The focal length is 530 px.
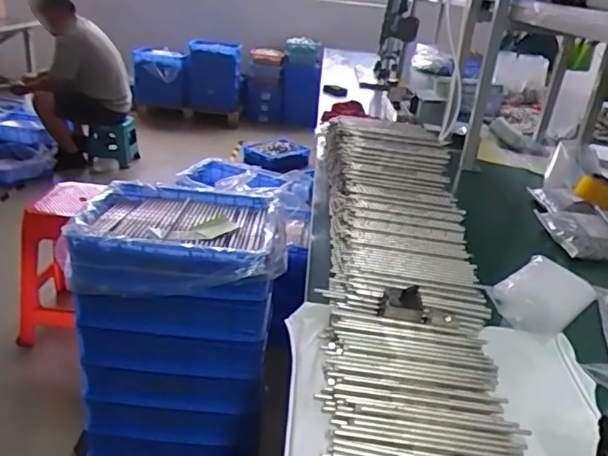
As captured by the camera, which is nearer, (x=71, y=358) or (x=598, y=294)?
(x=598, y=294)

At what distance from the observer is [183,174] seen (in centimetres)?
211.3

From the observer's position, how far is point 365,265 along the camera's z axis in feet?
2.988

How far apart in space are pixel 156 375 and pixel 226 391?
158 millimetres

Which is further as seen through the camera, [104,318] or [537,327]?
[104,318]

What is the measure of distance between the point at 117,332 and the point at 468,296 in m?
0.722

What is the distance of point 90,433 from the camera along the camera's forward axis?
51.07 inches

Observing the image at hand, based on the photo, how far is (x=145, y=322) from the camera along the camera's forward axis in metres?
1.112

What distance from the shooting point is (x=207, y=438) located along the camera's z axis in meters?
1.261

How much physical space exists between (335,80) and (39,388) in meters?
1.959

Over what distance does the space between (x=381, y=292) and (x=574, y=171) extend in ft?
2.987

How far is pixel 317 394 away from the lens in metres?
0.675

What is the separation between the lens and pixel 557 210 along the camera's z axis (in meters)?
1.270

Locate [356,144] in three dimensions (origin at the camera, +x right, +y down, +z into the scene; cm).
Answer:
(11.8, -18.6, 118.4)

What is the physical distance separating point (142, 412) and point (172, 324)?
28.3 cm

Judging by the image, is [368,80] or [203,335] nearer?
[203,335]

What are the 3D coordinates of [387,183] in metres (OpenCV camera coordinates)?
(0.174, -0.092, 1.109)

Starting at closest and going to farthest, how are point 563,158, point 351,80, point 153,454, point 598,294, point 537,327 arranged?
1. point 537,327
2. point 598,294
3. point 153,454
4. point 563,158
5. point 351,80

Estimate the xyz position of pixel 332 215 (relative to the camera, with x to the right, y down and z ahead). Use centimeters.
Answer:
(6.1, -2.6, 115.2)

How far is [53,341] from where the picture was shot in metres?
1.765

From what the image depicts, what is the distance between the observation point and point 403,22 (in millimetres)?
2717

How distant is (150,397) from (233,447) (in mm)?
231

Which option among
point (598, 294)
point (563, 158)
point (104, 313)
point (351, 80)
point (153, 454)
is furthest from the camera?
point (351, 80)
